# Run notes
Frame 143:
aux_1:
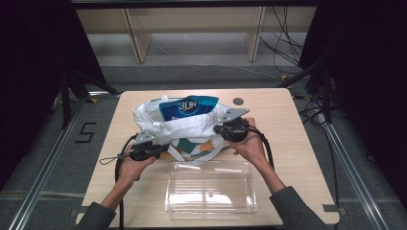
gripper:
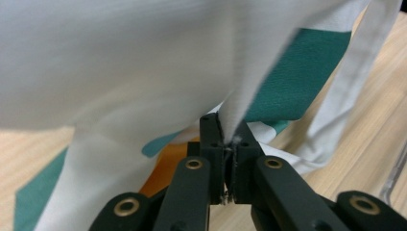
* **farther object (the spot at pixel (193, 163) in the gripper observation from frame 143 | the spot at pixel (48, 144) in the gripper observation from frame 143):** The spot at pixel (48, 144) in the gripper observation from frame 143
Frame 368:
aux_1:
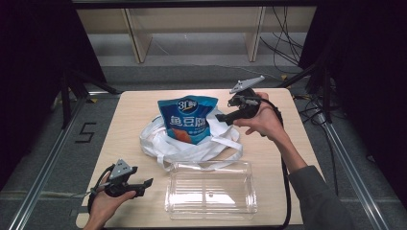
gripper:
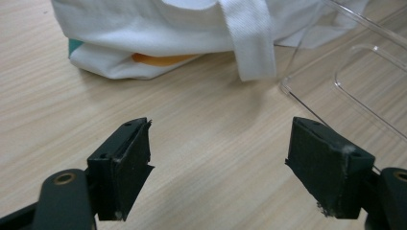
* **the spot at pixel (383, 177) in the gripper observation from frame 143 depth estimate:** 7.1 inches
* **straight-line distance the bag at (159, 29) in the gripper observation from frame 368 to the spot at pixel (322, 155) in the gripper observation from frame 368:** 5.1 inches
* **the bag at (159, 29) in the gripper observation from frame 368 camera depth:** 5.8 inches
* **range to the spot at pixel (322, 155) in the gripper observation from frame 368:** 2.6 inches
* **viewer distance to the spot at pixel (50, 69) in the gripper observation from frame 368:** 7.4 inches
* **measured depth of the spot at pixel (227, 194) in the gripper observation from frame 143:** 3.2 inches
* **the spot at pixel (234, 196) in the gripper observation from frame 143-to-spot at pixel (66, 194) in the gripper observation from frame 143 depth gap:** 1.5 inches
